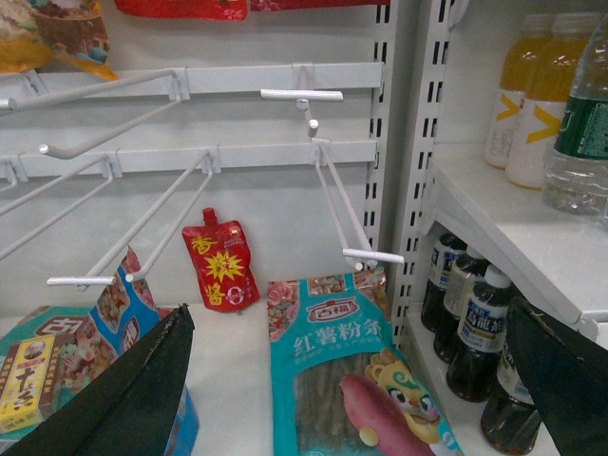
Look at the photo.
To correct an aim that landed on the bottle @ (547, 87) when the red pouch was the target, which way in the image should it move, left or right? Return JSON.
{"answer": "left"}
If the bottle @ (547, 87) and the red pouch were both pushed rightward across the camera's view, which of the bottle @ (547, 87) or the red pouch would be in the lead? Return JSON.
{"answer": "the bottle"}
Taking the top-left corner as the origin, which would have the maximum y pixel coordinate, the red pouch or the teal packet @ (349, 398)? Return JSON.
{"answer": "the teal packet"}
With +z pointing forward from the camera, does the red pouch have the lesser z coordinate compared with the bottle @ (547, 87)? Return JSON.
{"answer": "no"}
